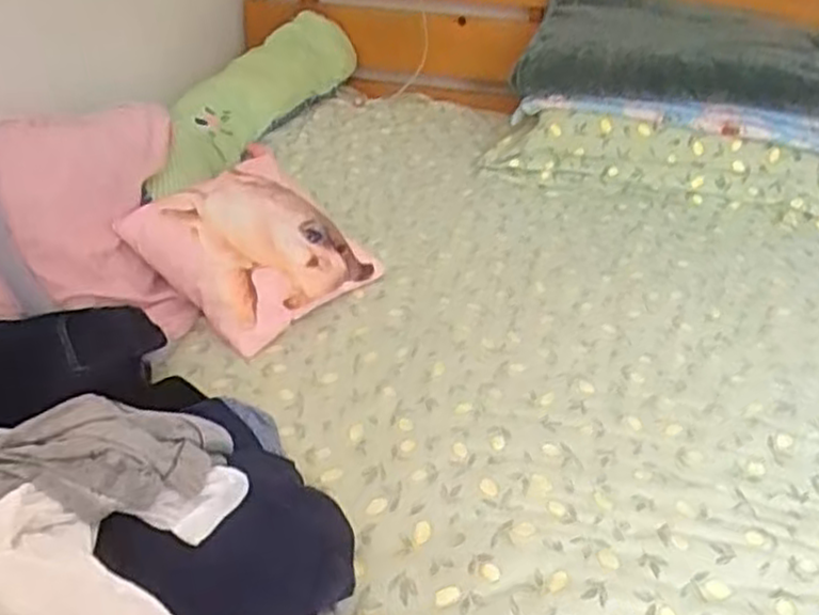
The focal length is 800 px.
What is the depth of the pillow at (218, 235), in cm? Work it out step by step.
Opposite edges: (144, 312), (315, 204)
Actual size ~ 30.5 cm
Size in the image = sqrt((315 - 144)**2 + (312 - 204)**2) = 202 px
Depth = focal length * actual size / size in the image = 800 * 30.5 / 202 = 120.8 cm
